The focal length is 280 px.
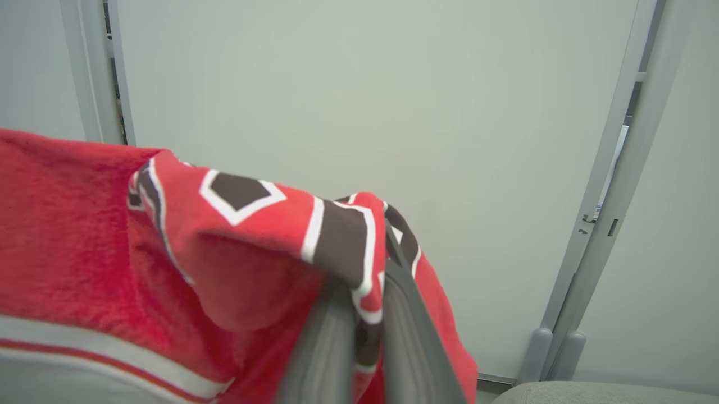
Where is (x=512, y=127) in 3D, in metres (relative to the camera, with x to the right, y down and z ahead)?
(0.277, -0.134, 0.494)

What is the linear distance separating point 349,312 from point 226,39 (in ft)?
2.04

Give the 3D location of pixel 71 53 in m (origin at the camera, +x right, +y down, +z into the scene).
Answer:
(-0.520, -0.268, 0.463)

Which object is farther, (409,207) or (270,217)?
(409,207)

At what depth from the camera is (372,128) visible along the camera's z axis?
0.53 m

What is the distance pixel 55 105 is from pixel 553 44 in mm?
890

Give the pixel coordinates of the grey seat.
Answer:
(606,393)

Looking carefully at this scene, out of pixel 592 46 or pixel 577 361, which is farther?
pixel 577 361

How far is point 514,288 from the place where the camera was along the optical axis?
1.891 feet

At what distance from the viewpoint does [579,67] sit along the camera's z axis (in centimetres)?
44.7

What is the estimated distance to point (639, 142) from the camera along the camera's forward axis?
464 millimetres

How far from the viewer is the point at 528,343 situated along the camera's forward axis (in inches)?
23.81

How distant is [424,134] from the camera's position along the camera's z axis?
0.52 meters

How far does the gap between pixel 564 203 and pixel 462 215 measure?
0.19 metres

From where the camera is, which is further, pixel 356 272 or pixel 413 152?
pixel 413 152

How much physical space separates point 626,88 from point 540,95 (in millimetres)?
140

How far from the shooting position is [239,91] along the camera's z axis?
553mm

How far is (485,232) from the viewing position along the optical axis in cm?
55.6
